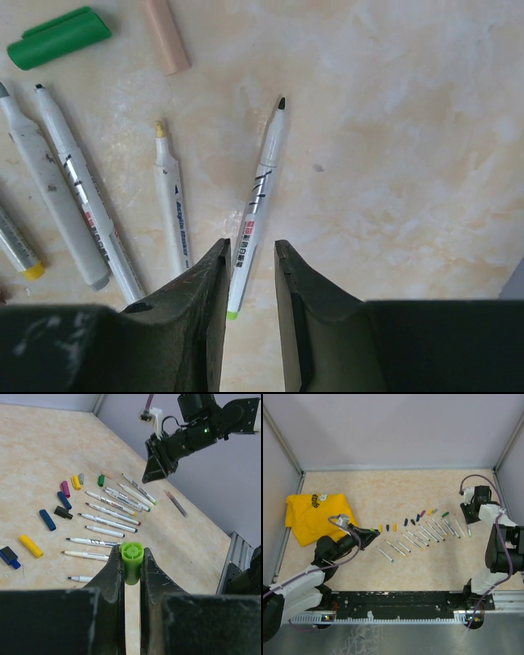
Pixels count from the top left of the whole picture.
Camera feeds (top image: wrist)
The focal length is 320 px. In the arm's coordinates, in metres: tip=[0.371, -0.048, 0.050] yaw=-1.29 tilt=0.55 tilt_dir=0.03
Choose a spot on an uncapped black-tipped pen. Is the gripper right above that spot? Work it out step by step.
Uncapped black-tipped pen: pixel (264, 167)
Spot straight below the gripper: (246, 217)
Error right in the image ≈ 0.009 m
Error up in the image ≈ 0.028 m
Image right, in the arm's axes = (cos(yaw), sin(yaw)) = (cos(-1.29), sin(-1.29)) = (0.277, -0.961)
Image up, in the arm's axes = (-sin(yaw), cos(yaw)) = (0.961, 0.277)
Move = error right * image right + error up * image up = 0.009 * (0.277, -0.961) + 0.028 * (0.961, 0.277) = (0.029, -0.001) m
Target = tip + move = (0.371, -0.048) + (0.029, -0.001) = (0.400, -0.049) m
Length of the move = sqrt(0.029^2 + (-0.001)^2) = 0.029 m
Lined up (within 0.02 m)? 0.029 >= 0.02, so no
